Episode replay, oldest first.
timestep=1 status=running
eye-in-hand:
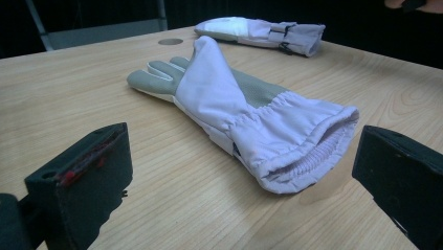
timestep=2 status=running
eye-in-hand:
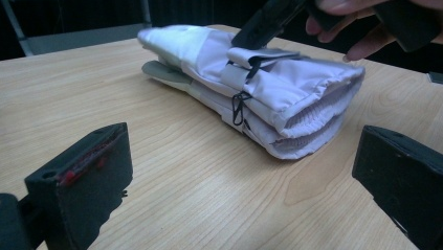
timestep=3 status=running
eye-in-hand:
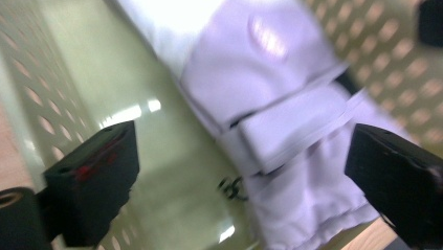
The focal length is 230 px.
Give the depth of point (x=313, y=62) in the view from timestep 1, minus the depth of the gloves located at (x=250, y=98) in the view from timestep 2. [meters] 0.190
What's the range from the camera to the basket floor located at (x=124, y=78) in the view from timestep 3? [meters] 0.177
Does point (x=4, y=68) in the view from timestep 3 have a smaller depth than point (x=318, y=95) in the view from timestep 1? yes
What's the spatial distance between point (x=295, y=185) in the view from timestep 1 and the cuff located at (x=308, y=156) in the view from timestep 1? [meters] 0.024
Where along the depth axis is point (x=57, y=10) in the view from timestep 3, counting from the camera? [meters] 0.181
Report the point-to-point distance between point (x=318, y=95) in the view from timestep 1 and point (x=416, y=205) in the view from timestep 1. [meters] 0.228
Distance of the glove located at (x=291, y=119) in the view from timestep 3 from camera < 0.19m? yes
